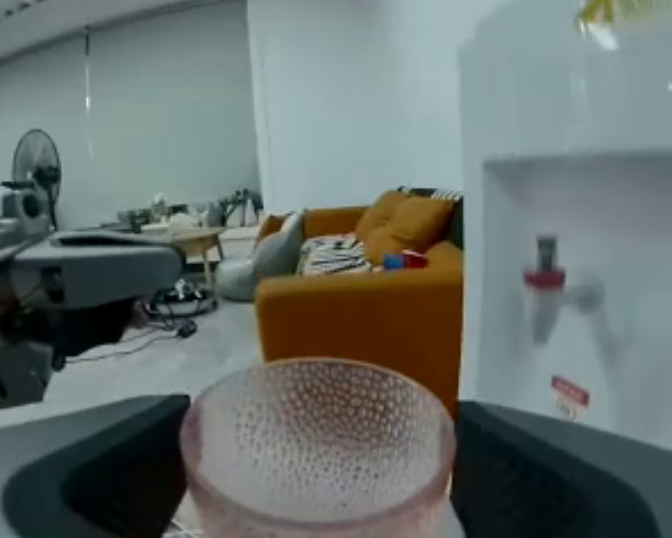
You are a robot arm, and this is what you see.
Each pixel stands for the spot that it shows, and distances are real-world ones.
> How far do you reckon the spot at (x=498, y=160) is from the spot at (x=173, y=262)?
Roughly 22.9 cm.
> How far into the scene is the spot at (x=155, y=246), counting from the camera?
Roughly 19.4 cm from the viewpoint.
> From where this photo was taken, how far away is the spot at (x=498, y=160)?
I'd say 22.5 cm.
